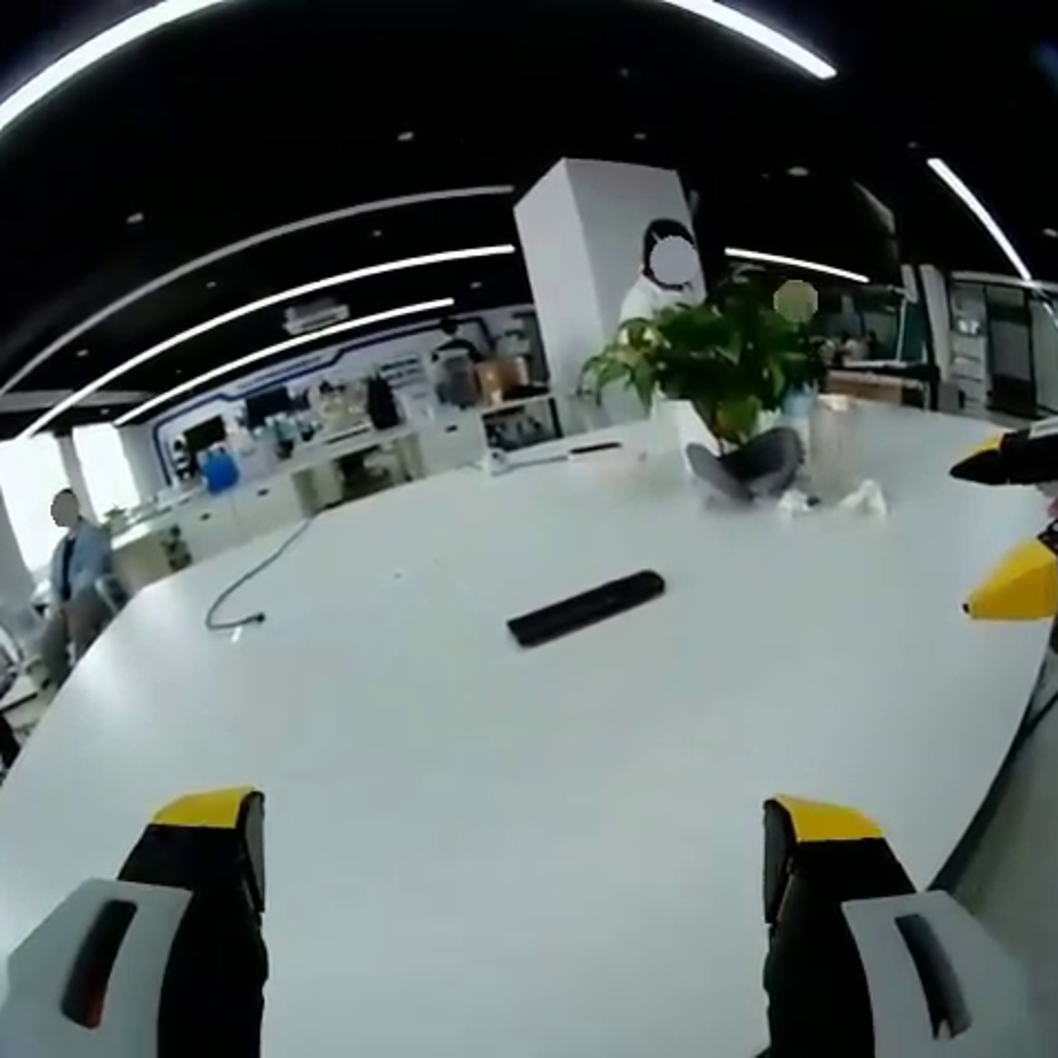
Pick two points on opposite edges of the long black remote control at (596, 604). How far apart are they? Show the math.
True size ≈ 15.0 cm
Edge pixels: (514, 636), (663, 579)
Size in the image = √((663 − 514)² + (636 − 579)²) = 160 px
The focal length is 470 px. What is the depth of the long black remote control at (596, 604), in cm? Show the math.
Depth = focal length × true size ÷ size in the image = 470 × 15.0 ÷ 160 = 44.1 cm
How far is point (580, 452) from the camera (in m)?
1.010
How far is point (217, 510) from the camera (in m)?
2.370
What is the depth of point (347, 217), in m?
2.860
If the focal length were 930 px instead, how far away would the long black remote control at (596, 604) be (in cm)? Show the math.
Depth = focal length × true size ÷ size in the image = 930 × 15.0 ÷ 160 = 87.2 cm
